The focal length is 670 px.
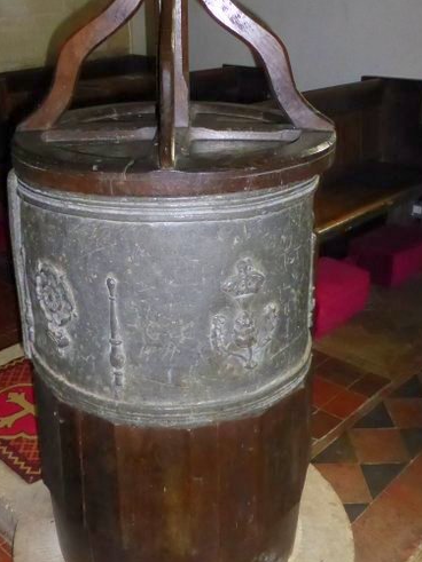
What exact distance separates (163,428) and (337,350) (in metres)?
2.04

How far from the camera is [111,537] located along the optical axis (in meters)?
1.64

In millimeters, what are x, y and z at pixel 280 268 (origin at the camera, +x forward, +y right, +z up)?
(1441, 148, 27)

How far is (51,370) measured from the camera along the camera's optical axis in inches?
61.9

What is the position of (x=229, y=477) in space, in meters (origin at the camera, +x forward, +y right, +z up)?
(1.57, 0.04, -0.46)

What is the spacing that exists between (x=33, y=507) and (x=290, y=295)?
1.20m

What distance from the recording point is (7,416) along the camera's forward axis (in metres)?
2.62

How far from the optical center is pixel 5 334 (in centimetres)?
346

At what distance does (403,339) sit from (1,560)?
2229mm

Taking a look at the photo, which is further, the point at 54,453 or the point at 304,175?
the point at 54,453

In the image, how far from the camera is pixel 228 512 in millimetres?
1609

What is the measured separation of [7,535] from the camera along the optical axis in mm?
2211

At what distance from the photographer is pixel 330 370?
3206mm

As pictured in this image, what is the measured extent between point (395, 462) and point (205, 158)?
1.75 metres

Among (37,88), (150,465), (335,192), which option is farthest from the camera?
(37,88)

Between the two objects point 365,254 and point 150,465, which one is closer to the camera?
point 150,465

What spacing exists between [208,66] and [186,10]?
4.10 metres

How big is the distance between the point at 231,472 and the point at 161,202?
0.68 meters

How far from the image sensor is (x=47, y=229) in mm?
1406

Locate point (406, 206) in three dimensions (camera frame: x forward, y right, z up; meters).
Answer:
(4.49, 1.29, 0.49)

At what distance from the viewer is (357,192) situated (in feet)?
12.9

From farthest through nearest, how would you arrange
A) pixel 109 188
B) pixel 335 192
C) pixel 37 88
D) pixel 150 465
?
pixel 37 88 → pixel 335 192 → pixel 150 465 → pixel 109 188

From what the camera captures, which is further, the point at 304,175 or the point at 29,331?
the point at 29,331
